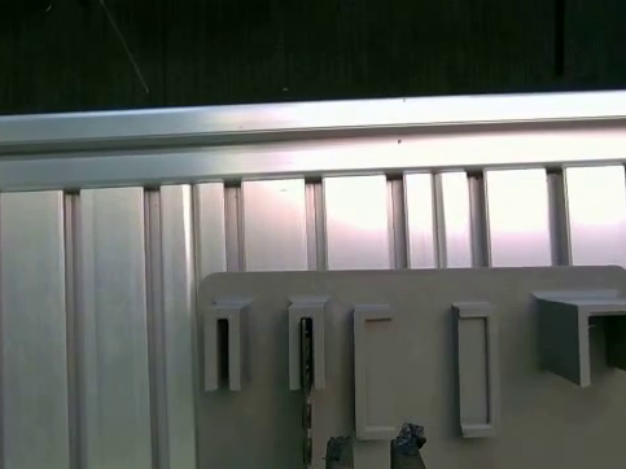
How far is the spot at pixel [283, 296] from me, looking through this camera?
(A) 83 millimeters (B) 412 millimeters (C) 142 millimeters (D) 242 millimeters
(D) 242 millimeters
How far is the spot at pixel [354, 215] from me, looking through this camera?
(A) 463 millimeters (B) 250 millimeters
(B) 250 millimeters
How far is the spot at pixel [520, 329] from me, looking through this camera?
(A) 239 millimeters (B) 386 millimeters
(A) 239 millimeters
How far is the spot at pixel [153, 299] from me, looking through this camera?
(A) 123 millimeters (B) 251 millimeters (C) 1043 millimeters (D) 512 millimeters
(B) 251 millimeters
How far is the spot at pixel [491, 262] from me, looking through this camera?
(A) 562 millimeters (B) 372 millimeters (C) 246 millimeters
(C) 246 millimeters
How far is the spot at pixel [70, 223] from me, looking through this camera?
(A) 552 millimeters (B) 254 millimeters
(B) 254 millimeters
